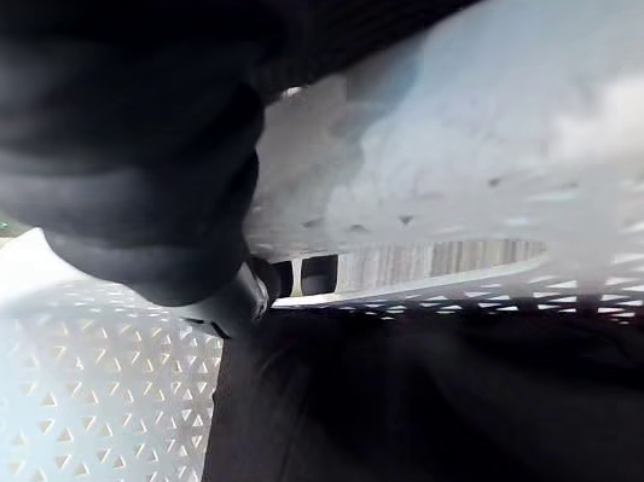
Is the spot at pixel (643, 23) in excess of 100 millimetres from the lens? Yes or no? No
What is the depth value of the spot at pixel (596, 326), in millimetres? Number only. 173
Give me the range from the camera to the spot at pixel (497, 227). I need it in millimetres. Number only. 85
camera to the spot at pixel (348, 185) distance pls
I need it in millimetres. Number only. 80
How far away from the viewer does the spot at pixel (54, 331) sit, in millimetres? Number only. 153
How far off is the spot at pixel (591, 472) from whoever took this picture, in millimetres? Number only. 144
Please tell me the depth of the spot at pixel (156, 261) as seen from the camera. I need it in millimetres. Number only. 63
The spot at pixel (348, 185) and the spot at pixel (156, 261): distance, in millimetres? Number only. 42
